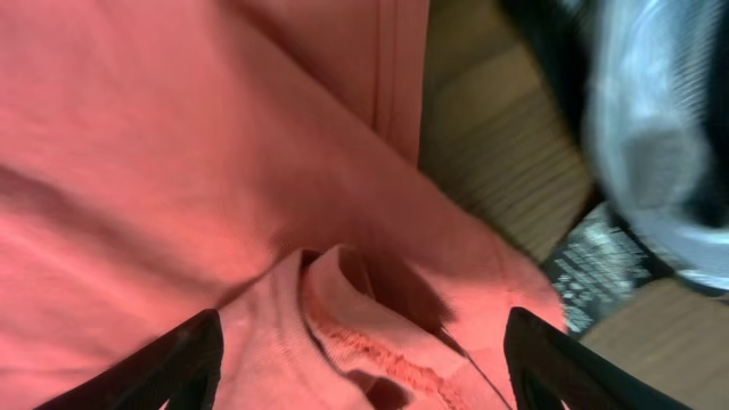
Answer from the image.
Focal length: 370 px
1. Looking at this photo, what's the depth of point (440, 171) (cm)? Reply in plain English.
The z-distance from the camera to point (440, 171) is 13.3 cm.
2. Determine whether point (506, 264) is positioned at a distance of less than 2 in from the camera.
No.
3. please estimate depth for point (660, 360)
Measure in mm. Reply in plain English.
The depth of point (660, 360) is 133 mm.
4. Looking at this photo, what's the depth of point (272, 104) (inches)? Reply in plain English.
The distance from the camera to point (272, 104) is 5.2 in.
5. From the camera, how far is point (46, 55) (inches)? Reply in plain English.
Measured from the camera, point (46, 55) is 5.5 in away.
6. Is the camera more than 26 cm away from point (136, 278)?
No.
